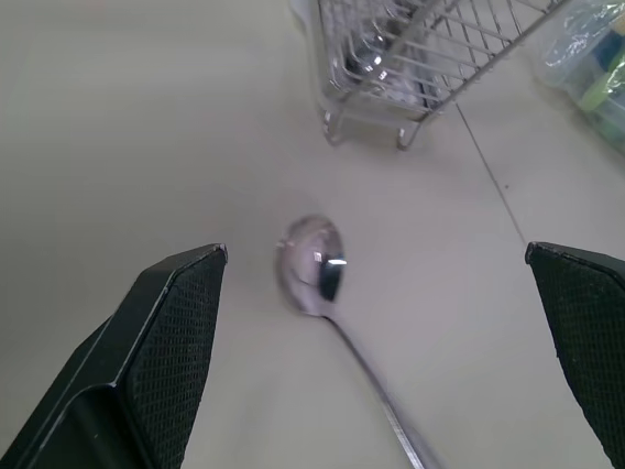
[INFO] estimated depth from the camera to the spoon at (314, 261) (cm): 22.6
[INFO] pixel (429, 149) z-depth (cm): 32.1
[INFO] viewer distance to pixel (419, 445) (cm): 19.9
